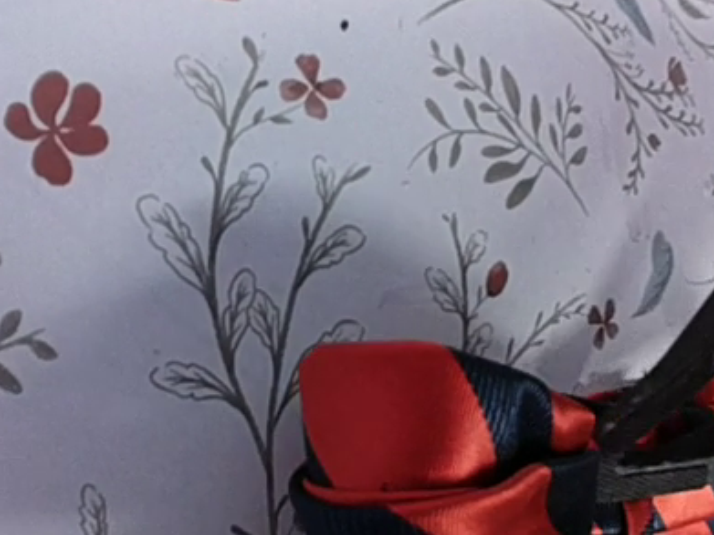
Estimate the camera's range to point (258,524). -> around 102 mm
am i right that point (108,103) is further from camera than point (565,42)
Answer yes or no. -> no
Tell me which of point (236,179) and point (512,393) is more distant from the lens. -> point (236,179)
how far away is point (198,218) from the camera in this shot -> around 99 mm
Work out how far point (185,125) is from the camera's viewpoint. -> around 99 mm
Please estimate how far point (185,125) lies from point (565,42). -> around 99 mm
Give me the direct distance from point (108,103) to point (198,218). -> around 24 mm
